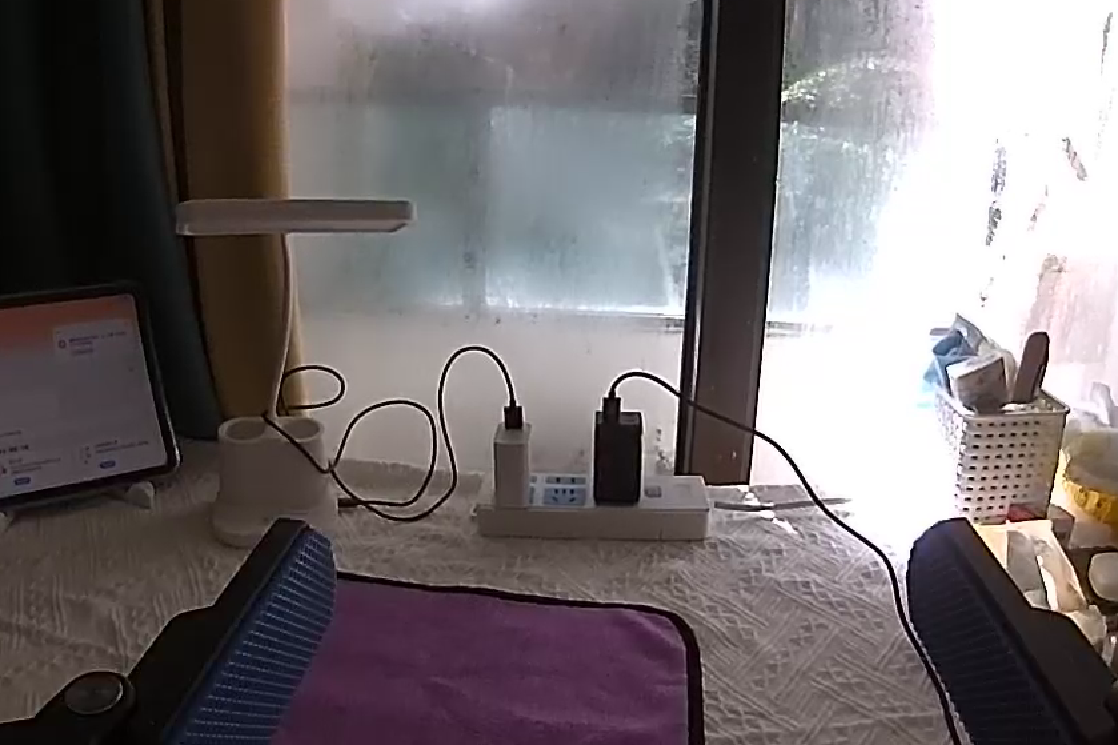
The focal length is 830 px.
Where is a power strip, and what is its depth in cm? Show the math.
Position in the image: (672, 511)
Edge pixels: (475, 507), (709, 507)
Apparent span = 709 - 475 = 234 px
True span: about 18.9 cm
Distance from the camera = focal length * true span / apparent span = 830 * 18.9 / 234 = 67.0 cm
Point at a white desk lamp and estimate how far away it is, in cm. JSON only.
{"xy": [272, 475], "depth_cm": 61.4}
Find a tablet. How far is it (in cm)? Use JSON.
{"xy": [28, 396], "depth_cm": 56.0}
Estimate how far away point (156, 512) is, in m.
0.599
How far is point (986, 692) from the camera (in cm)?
8.5
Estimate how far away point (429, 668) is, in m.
0.453
